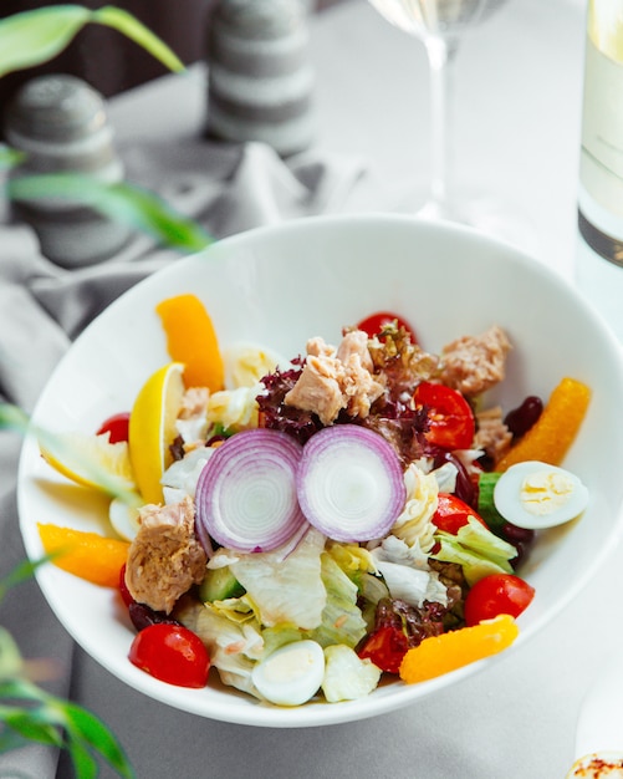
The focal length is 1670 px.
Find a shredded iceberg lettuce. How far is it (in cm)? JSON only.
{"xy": [286, 583], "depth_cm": 55.1}
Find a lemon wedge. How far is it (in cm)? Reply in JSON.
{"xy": [154, 428], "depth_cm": 60.6}
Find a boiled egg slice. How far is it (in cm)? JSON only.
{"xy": [539, 495], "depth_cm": 57.4}
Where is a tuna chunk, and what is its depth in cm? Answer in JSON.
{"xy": [164, 555], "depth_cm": 55.5}
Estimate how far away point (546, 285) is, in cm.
62.2
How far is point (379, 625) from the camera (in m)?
0.55
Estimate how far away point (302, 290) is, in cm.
67.0
